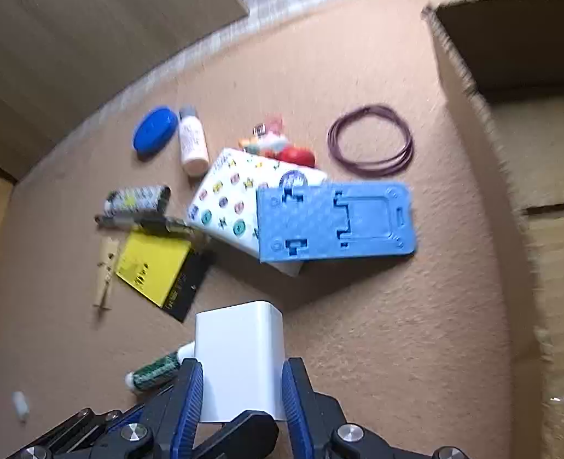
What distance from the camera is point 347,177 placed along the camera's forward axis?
19.0 centimetres

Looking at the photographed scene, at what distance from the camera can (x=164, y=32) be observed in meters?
0.337

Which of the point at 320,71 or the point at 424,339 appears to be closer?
the point at 424,339

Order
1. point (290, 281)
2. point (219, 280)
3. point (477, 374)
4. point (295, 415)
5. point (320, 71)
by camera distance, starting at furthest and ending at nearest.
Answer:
point (320, 71), point (219, 280), point (290, 281), point (477, 374), point (295, 415)

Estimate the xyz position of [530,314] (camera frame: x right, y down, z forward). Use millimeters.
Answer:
(78, 22, 81)

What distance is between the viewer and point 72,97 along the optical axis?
398mm

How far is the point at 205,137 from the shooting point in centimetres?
26.2

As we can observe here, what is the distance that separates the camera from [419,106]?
185mm

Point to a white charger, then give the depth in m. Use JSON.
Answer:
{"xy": [239, 362], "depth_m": 0.116}

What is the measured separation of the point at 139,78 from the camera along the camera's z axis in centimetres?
39.1

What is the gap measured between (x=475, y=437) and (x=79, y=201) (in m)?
0.408

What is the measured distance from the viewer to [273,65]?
10.24 inches

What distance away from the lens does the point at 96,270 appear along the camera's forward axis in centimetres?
27.2

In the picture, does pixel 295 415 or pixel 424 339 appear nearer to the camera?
pixel 295 415

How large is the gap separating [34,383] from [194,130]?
31.8cm

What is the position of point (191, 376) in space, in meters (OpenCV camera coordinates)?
(-0.030, 0.048, 0.102)

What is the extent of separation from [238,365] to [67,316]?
0.828ft
